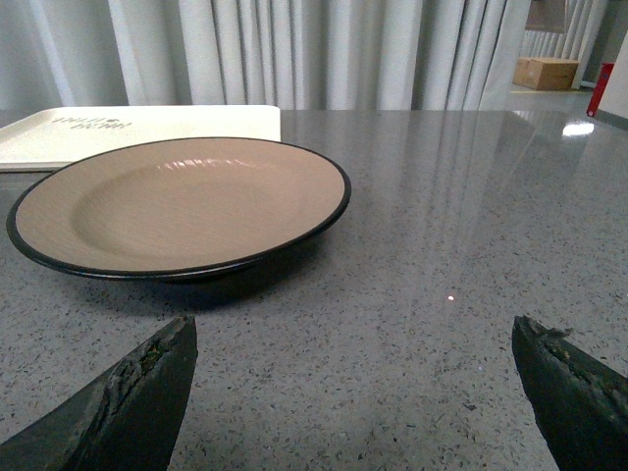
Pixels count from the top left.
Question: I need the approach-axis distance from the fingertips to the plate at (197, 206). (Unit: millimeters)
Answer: Roughly 208 millimeters ahead of the tips.

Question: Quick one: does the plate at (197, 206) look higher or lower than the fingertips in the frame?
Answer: In the frame, the plate at (197, 206) appears higher than the fingertips.

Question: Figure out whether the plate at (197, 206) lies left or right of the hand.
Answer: Looks like left.

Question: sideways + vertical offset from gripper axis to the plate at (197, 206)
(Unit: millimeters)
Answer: The gripper should go 102 millimeters left and 63 millimeters down.

